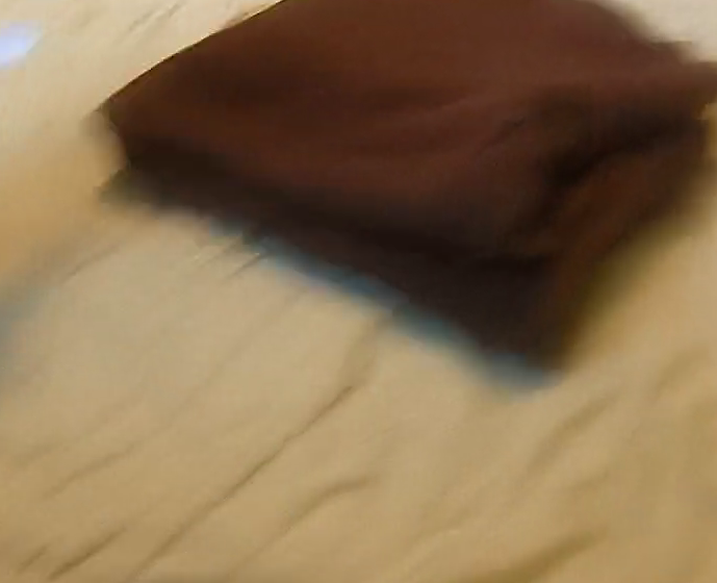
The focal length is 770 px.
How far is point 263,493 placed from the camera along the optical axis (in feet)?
0.657

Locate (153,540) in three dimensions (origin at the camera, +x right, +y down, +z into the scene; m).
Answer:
(-0.055, 0.063, 0.190)

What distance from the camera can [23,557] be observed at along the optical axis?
186 mm

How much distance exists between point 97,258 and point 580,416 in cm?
18.1

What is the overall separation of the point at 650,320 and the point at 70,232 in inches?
8.66

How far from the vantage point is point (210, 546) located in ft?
0.618

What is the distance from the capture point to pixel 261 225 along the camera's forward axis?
28.6 centimetres

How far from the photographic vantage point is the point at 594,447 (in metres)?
0.209

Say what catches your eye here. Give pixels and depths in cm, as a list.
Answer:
- brown knit garment [423, 127]: 26.6 cm
- yellow bed [547, 502]: 19.5 cm

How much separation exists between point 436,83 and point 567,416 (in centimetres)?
14.6

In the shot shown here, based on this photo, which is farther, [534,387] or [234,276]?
[234,276]

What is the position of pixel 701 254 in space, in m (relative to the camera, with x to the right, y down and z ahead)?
(0.129, -0.017, 0.274)

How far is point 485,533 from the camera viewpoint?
0.189 m

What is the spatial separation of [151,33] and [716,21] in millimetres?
363

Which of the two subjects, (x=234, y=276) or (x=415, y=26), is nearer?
(x=234, y=276)

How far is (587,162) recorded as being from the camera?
10.63 inches

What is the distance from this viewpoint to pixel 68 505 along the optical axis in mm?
198

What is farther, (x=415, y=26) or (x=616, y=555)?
(x=415, y=26)
